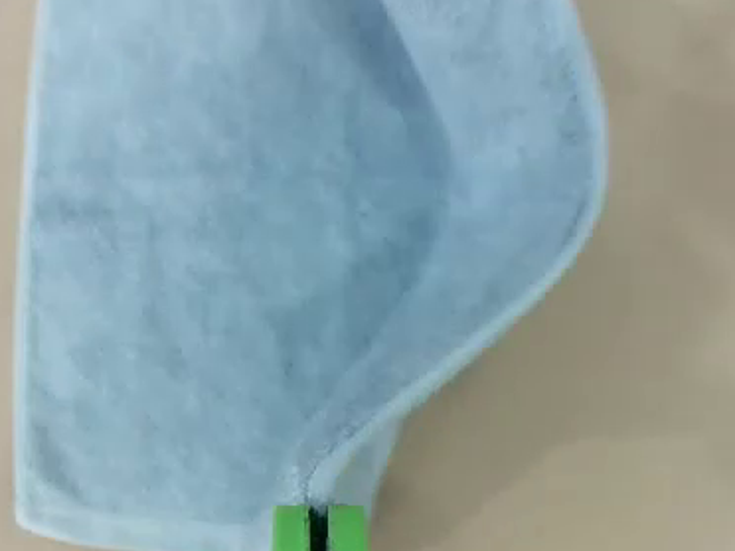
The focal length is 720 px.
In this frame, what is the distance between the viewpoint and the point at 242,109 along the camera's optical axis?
1.056ft

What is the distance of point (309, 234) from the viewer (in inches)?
12.36

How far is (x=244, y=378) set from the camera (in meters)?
0.32

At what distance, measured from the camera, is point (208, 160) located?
1.059 ft

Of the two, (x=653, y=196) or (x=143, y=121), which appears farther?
(x=143, y=121)

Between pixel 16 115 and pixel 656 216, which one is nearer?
pixel 656 216

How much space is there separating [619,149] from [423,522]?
0.18 m

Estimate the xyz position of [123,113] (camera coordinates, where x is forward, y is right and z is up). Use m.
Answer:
(0.331, -0.117, 0.081)

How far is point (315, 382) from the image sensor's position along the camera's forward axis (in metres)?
0.31

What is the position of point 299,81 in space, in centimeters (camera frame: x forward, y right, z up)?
(31.9, -3.0, 8.9)

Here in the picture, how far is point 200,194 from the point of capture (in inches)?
12.69

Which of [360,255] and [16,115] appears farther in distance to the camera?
[16,115]

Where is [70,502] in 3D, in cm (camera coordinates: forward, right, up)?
(32.3, -14.8, -11.1)

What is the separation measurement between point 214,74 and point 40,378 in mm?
172

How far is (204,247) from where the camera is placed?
0.32 meters

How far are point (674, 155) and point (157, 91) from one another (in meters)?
0.24

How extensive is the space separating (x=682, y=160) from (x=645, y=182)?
0.02 m

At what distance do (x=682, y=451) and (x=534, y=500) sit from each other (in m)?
0.07

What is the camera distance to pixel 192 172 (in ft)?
1.06

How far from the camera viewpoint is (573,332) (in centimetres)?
29.7

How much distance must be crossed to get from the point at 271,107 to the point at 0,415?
207 mm
